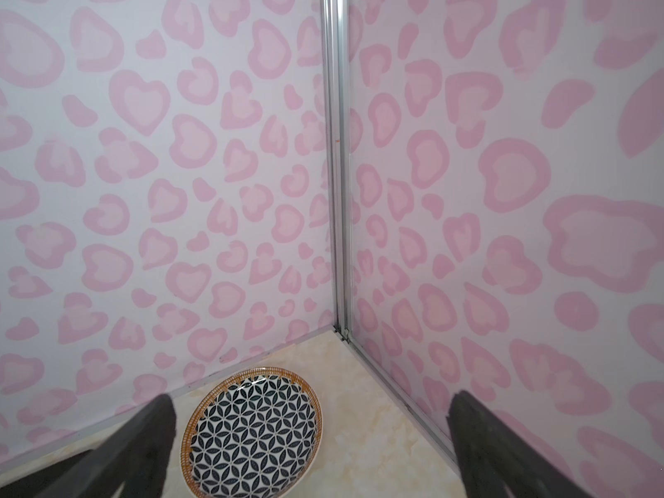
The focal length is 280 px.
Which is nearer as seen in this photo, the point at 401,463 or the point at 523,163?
the point at 523,163

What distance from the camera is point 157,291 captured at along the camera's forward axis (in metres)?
0.446

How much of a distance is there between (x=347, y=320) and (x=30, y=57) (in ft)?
2.099

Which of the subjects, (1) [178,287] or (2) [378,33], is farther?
(1) [178,287]

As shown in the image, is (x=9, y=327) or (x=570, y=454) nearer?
(x=570, y=454)

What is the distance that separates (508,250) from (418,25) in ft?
0.893

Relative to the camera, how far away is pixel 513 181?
1.007ft

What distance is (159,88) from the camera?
373 millimetres

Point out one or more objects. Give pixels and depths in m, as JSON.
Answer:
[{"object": "geometric plate", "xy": [252, 428], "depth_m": 0.420}]

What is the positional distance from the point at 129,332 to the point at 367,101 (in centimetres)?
53.0

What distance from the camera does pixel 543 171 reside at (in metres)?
0.284

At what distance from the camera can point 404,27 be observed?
368 mm

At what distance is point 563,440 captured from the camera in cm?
32.4

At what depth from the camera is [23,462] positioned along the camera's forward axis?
0.392 m

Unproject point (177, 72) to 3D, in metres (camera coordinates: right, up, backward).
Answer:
(-0.221, 0.234, -0.379)

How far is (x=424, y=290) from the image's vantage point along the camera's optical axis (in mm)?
448

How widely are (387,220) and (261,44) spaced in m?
0.327

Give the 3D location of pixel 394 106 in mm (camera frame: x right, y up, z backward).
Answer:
(87, 192, -411)
